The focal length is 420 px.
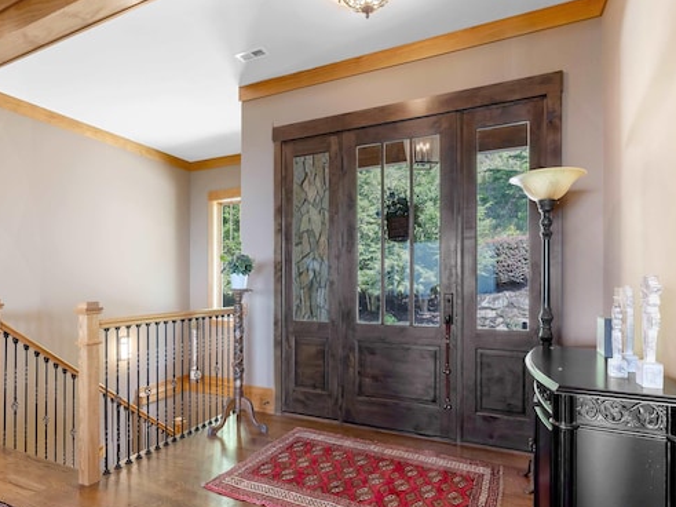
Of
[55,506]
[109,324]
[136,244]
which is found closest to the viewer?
[55,506]

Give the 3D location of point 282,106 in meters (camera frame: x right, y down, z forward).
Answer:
(-0.54, -1.39, 4.06)

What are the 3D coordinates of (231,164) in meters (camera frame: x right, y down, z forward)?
(-1.61, -1.32, 6.30)

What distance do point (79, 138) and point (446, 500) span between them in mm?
5238

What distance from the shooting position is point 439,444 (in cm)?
315

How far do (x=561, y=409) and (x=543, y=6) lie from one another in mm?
2861

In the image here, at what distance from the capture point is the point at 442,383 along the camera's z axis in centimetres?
324

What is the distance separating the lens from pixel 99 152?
5.10 metres

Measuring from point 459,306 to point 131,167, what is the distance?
464 cm

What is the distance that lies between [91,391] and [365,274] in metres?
2.20

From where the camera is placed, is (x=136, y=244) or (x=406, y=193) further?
(x=136, y=244)

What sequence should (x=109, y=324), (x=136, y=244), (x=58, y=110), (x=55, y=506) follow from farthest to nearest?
(x=136, y=244) > (x=58, y=110) > (x=109, y=324) > (x=55, y=506)

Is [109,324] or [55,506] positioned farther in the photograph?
[109,324]

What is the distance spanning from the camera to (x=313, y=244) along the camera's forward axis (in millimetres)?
3821

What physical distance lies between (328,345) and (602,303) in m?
2.08

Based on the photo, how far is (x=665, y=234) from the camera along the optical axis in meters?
1.78

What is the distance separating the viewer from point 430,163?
11.3 feet

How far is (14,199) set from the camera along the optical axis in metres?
4.12

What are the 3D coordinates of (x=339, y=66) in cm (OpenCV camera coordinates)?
(0, -162, 379)

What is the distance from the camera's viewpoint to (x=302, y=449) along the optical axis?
2.98 m

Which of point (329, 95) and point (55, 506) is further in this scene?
point (329, 95)

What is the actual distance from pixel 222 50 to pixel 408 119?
161 centimetres

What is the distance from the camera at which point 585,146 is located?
120 inches
